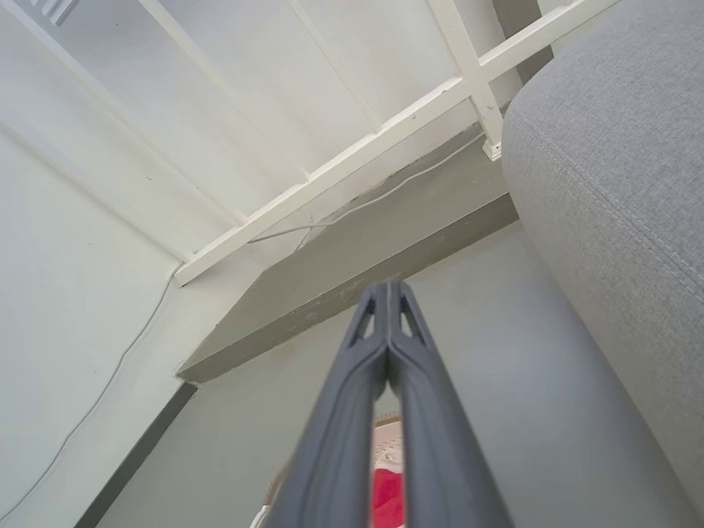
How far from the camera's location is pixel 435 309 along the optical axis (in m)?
0.674

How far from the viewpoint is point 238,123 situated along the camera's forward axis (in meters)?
0.943

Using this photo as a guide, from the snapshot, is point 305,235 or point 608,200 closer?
point 608,200

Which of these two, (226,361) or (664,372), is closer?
(664,372)

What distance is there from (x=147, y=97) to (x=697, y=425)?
111.6 cm

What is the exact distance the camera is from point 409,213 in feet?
2.649

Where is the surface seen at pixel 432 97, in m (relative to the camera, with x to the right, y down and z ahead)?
(0.156, -0.321, 0.679)

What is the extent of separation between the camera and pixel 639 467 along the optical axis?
0.359 meters

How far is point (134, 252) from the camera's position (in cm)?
89.5

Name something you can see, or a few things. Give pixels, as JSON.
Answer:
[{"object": "basket", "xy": [386, 435]}]

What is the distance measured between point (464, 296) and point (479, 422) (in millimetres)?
227

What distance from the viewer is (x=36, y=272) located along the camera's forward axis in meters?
0.788

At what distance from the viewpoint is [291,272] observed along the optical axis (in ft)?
3.234

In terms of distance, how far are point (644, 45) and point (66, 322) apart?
3.588 ft

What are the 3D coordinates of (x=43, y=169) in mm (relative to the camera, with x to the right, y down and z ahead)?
(-651, -199, 770)

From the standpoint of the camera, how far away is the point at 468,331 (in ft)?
1.973

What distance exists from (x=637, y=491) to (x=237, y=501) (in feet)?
2.150
